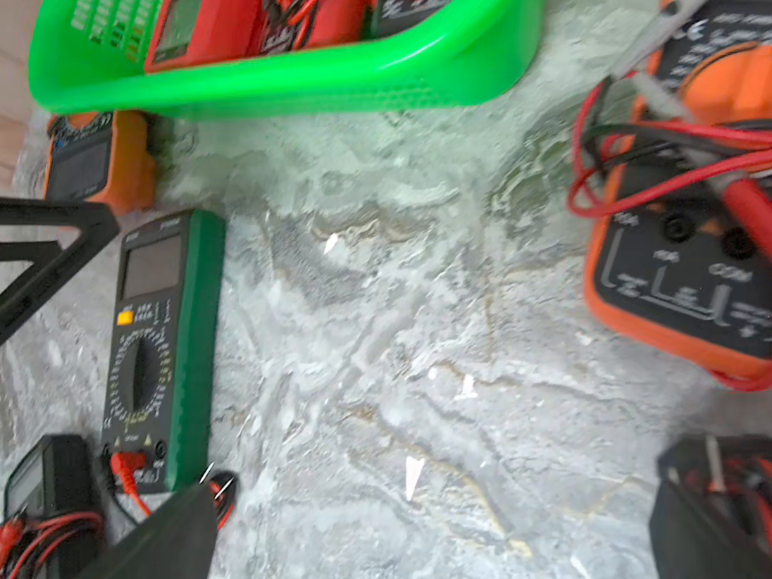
You're trying to reach the orange multimeter at (100, 165). Move left or right? left
How far laterally do the gripper fingers have to travel to be aligned with the dark multimeter at (161, 361) in cm? left 18.0
Lateral shift needed to align the end effector with the red multimeter at (208, 24) in cm? left 14.8
Along the approach vector, what's the offset from the TCP to the orange multimeter at (100, 165) in cm? Number only. 28.8
How far vertically does the red multimeter at (208, 24) sit from the gripper's forward line, in the gripper's own frame in cm? up 7.1
Would the dark multimeter at (161, 361) remain out ahead of the end effector after it moves 10 cm forward? Answer yes or no. Yes
